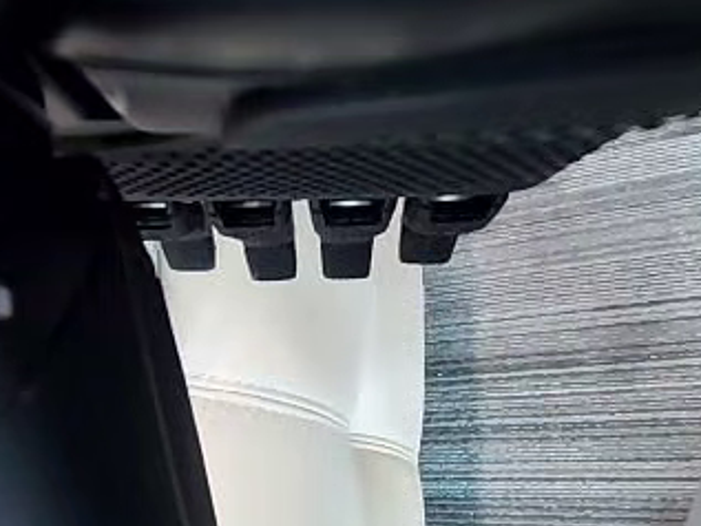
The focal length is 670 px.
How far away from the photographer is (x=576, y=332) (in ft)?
1.96

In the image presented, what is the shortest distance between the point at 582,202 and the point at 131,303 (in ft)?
2.04

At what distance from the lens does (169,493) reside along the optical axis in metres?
0.06

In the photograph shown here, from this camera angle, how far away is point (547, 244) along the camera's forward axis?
2.084ft

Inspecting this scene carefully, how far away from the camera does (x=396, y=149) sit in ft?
0.26

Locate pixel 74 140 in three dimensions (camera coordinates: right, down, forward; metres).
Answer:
(-0.024, -0.011, 0.059)

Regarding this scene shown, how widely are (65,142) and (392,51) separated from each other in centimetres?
2.9

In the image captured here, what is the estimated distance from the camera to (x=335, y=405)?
1.249ft

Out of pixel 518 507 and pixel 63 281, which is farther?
pixel 518 507

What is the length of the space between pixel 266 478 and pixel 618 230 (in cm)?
42.8

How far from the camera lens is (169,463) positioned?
6.2 centimetres

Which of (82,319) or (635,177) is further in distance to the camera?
(635,177)

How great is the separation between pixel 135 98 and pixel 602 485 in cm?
57.8

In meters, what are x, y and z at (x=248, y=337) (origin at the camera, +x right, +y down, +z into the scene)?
(-0.050, 0.037, 0.325)

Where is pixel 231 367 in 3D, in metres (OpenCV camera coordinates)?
(-0.057, 0.050, 0.310)

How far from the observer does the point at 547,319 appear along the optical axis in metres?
0.61

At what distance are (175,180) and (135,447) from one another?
0.03 metres

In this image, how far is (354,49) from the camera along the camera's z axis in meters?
0.05

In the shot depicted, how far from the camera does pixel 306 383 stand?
0.36 metres

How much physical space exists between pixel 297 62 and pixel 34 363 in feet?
0.09

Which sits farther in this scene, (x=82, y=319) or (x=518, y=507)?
(x=518, y=507)
